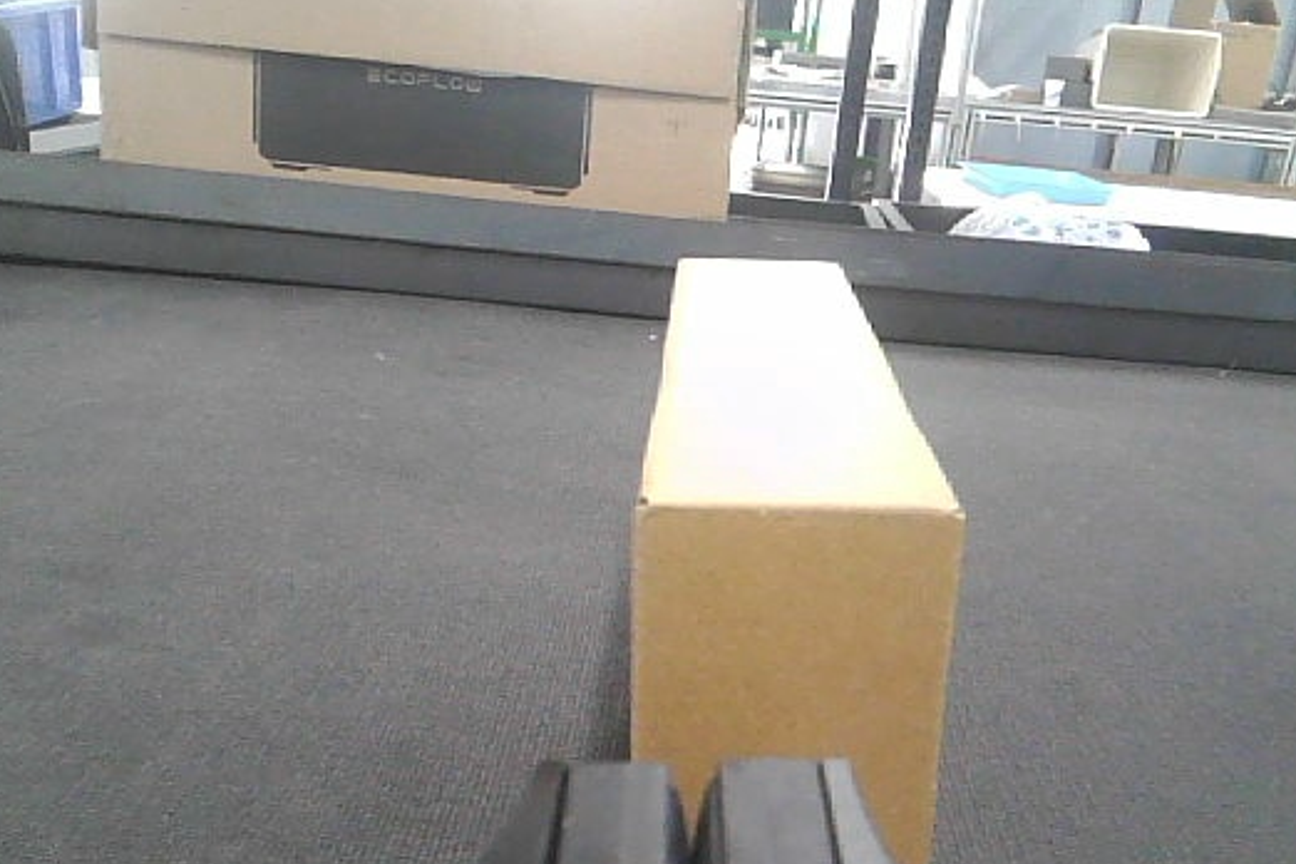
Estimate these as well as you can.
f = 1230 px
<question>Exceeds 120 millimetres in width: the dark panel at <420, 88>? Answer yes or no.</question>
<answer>No.</answer>
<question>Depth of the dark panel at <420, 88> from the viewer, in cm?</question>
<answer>That's 93.4 centimetres.</answer>
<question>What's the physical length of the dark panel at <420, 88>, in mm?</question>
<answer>I'd guess 256 millimetres.</answer>
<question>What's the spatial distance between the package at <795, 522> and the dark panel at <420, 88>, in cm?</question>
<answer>Straight line: 81.6 centimetres.</answer>
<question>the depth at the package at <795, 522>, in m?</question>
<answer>I'd estimate 0.209 metres.</answer>
